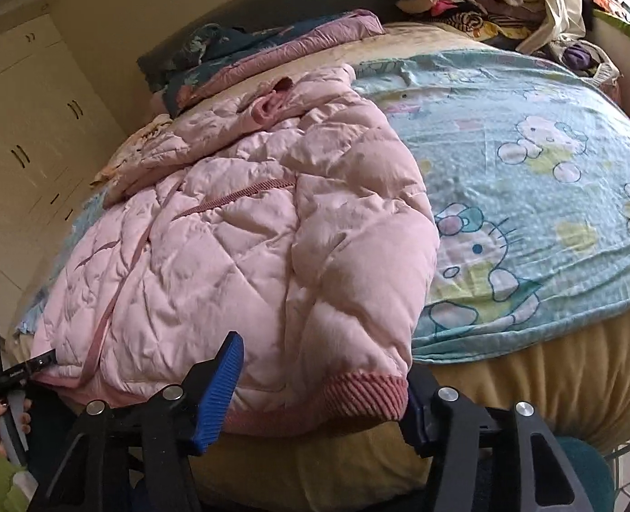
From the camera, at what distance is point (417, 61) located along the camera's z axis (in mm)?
416

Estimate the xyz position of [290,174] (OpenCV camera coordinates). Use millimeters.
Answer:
(-20, -66, 220)

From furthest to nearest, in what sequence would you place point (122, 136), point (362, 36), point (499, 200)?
1. point (122, 136)
2. point (362, 36)
3. point (499, 200)

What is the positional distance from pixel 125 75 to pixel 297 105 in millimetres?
2768

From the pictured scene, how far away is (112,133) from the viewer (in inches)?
84.15

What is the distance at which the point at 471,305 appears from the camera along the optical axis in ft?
0.433

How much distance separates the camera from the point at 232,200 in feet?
0.736

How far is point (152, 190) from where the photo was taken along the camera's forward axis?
0.376 m

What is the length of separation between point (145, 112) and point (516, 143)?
9.835 ft

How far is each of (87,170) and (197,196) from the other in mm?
2630

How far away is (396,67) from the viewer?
17.22 inches

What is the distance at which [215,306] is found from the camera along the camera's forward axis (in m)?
0.152

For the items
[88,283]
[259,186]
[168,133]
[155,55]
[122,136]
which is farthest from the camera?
[122,136]

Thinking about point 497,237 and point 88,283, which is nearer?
point 497,237

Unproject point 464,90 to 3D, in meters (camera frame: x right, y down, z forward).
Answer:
(0.206, -0.231, 0.296)

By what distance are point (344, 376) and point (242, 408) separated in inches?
3.00

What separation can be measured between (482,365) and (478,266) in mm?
57

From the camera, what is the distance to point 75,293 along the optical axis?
25.2 cm

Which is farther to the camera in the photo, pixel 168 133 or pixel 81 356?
pixel 168 133

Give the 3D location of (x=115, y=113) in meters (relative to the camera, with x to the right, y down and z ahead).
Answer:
(-2.099, -1.543, 2.110)

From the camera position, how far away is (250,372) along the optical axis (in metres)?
0.126

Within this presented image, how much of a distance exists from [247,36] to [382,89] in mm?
1367

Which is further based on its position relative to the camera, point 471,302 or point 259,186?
point 259,186
